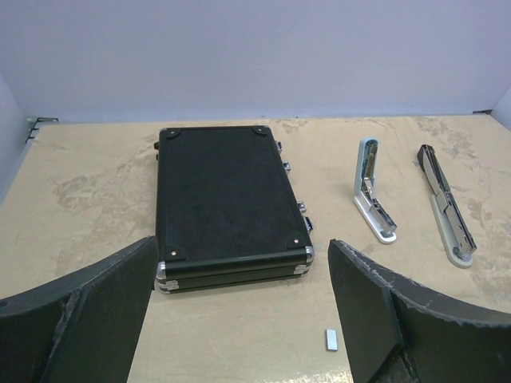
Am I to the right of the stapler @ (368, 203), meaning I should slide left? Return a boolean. False
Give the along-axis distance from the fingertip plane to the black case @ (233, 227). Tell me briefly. The gripper's remaining advance to be level with the black case @ (233, 227) is 16.5 cm.
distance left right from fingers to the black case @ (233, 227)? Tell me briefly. Measured left/right from the fingertips, the black case @ (233, 227) sits 2.7 cm to the left.
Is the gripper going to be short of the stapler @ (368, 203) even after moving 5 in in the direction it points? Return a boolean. True
